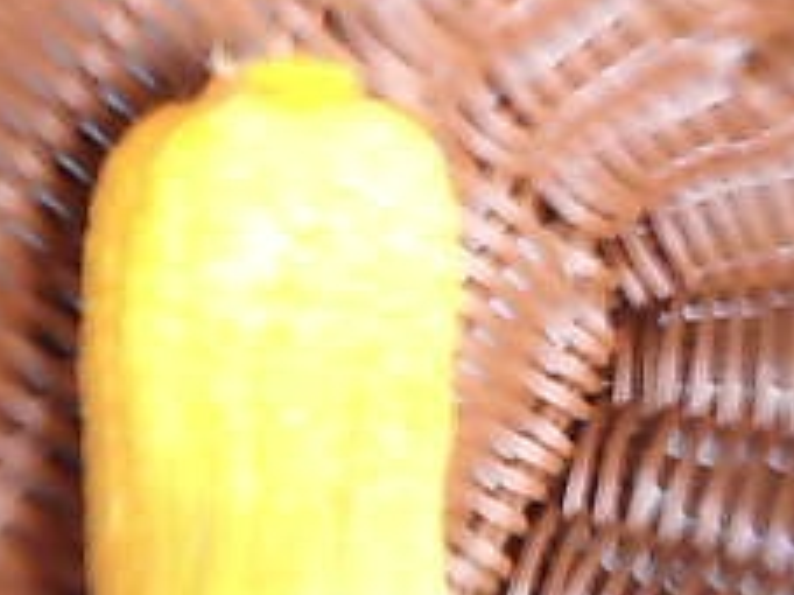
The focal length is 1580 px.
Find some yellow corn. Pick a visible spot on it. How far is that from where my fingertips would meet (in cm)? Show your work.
Where the fingertips would meet: at (347, 501), depth ≈ 13.3 cm
Yellow corn: at (271, 530), depth ≈ 19.3 cm
Ahead = object depth - fingertip depth = 19.3 - 13.3 = 6.0 cm
Right of the fingertips ≈ -0.9 cm
Down from the fingertips ≈ 1.6 cm
Total distance = sqrt(ahead^2 + right^2 + down^2) = sqrt(6.0^2 + (-0.9)^2 + 1.6^2) = 6.3 cm
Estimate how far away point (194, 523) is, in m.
0.194
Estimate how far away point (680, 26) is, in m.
0.227
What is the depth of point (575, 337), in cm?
24.7
